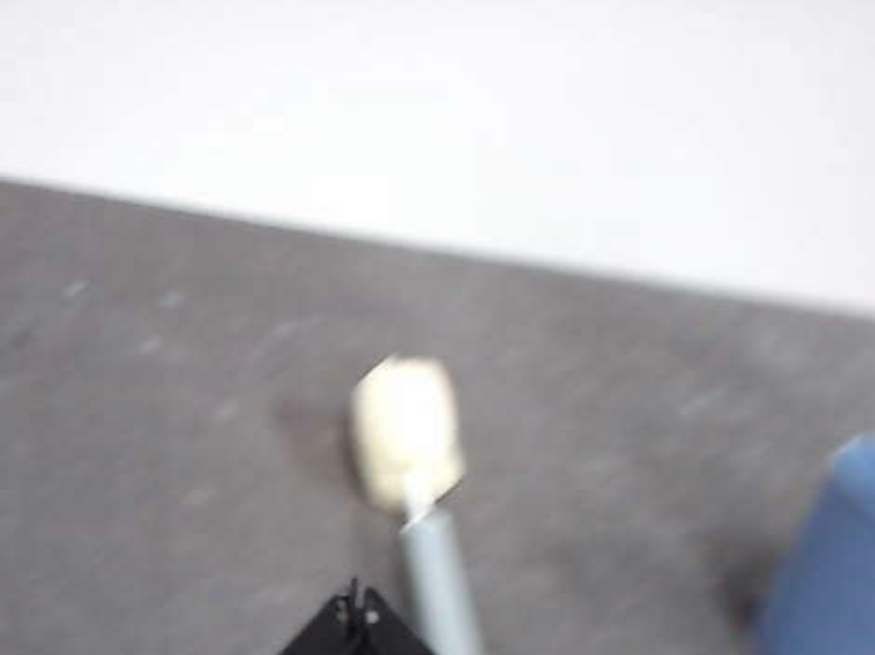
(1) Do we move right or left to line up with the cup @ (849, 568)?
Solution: Right.
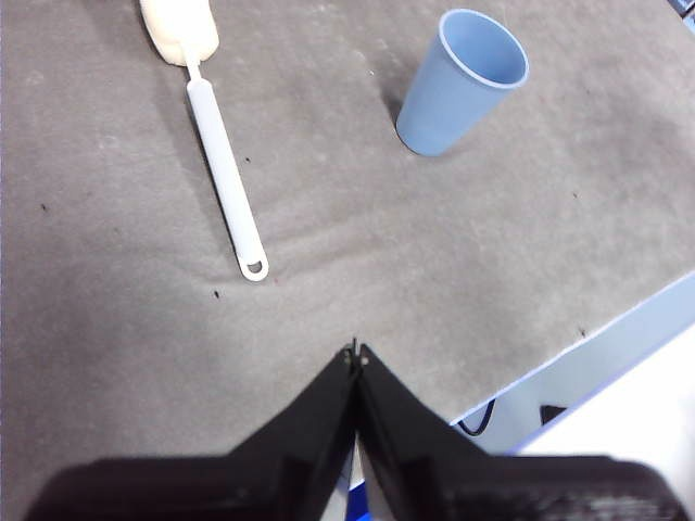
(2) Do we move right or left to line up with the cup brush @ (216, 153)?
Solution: Left.
